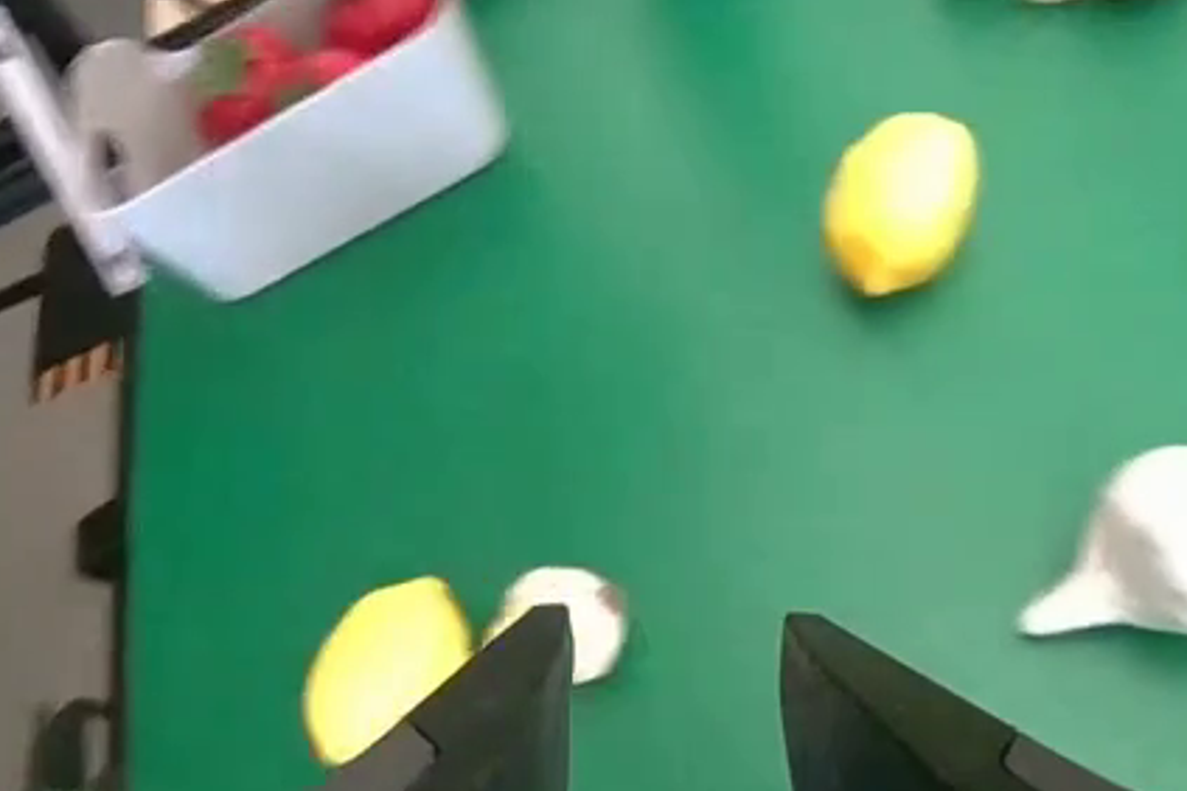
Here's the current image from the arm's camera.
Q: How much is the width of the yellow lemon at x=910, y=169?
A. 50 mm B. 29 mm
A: A
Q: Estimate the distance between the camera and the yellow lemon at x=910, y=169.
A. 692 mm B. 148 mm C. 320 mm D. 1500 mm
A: C
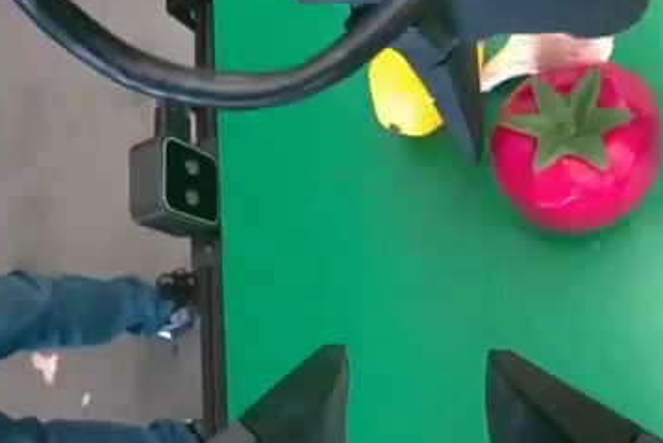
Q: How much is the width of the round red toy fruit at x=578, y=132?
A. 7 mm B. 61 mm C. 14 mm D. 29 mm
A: B
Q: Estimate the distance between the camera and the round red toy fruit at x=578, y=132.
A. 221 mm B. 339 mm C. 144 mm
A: A
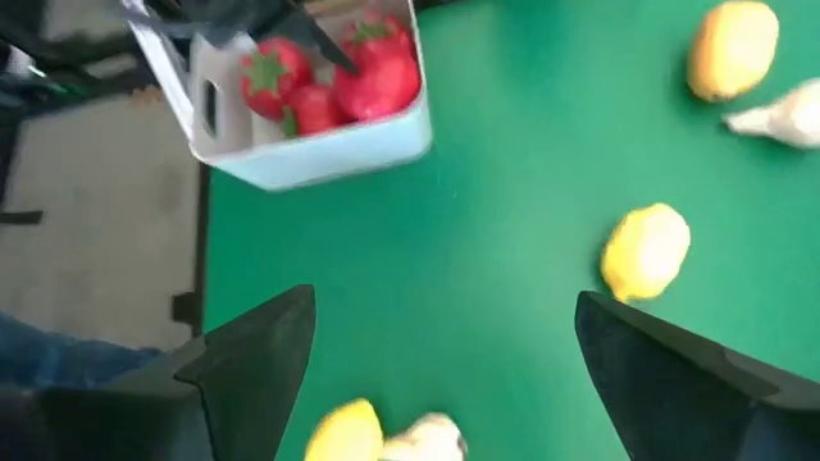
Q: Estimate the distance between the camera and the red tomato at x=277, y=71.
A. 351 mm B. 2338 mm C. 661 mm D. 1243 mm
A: A
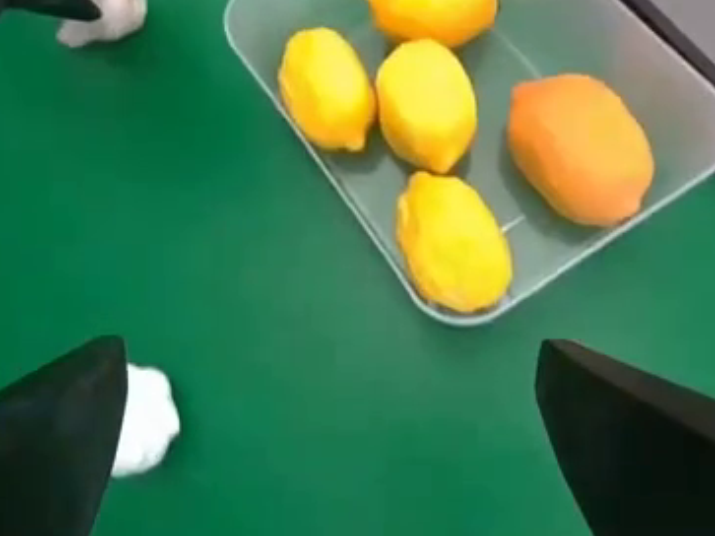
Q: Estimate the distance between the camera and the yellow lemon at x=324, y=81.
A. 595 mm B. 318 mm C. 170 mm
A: B
